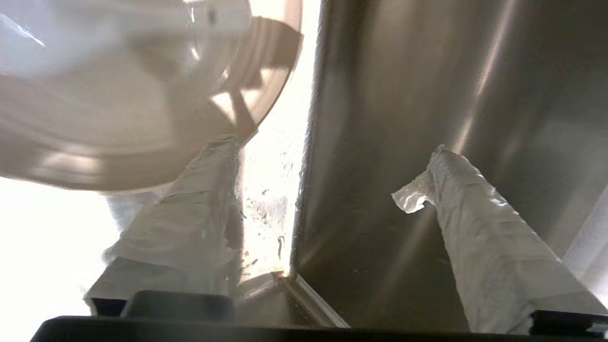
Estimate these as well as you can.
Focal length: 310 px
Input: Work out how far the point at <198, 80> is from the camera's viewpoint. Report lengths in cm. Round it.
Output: 16 centimeters
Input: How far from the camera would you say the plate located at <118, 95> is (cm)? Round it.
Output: 14 centimeters
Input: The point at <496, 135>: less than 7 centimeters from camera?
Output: nope
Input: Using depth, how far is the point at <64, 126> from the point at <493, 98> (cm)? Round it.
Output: 21 centimeters
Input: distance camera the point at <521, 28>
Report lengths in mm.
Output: 145 millimeters
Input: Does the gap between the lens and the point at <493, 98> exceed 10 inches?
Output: nope
